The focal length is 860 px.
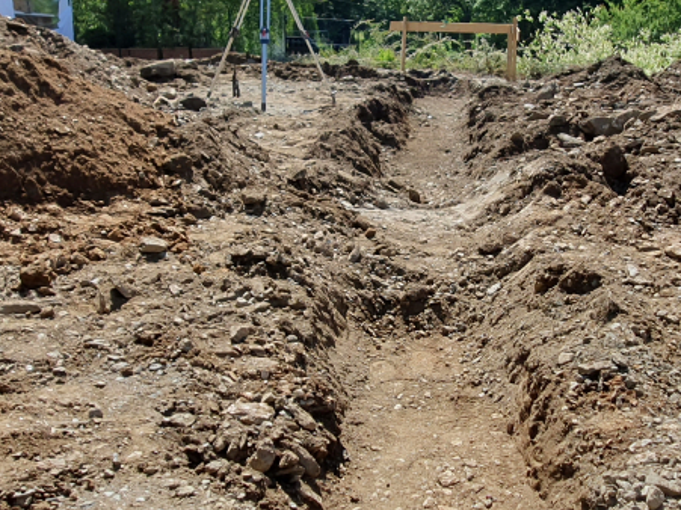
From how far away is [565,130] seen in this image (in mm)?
9240

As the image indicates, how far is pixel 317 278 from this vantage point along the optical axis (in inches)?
222

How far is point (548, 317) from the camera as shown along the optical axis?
5.06 m

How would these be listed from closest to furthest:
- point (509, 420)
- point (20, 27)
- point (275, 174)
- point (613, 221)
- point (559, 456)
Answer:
point (559, 456) < point (509, 420) < point (613, 221) < point (275, 174) < point (20, 27)

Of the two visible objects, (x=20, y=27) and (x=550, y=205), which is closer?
(x=550, y=205)

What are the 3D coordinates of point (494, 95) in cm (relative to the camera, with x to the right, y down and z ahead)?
(244, -251, 1338)

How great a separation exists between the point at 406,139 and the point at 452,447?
8736 millimetres

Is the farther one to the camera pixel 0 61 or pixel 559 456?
pixel 0 61

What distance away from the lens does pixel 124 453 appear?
350cm

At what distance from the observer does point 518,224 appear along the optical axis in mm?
6867

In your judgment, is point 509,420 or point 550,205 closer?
point 509,420

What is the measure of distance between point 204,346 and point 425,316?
2061 mm

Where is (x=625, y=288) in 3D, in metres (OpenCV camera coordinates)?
(1.72, 0.20, 5.05)

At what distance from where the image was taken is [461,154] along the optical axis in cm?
1143

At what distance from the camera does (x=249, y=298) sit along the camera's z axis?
496 centimetres

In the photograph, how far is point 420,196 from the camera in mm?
9068

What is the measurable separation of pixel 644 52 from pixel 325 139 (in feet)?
28.6

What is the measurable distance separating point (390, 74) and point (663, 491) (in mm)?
15364

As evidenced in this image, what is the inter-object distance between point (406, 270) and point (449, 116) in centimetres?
872

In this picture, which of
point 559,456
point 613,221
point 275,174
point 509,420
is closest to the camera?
point 559,456

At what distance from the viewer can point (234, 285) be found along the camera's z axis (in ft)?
16.5

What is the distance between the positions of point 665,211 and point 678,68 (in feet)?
21.5

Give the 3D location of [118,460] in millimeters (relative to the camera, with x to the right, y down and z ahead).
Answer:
(-853, 799, 3449)
